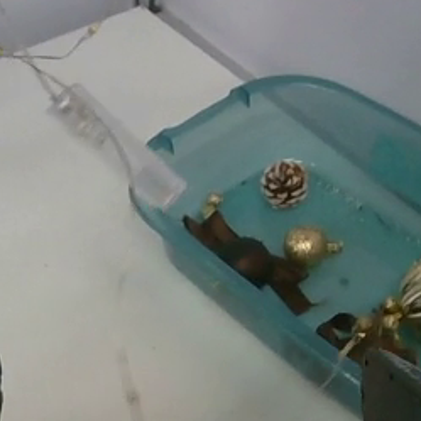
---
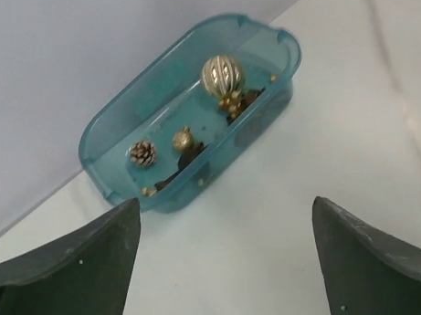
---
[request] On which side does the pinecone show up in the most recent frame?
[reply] Left.
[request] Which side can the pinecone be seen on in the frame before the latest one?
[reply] Right.
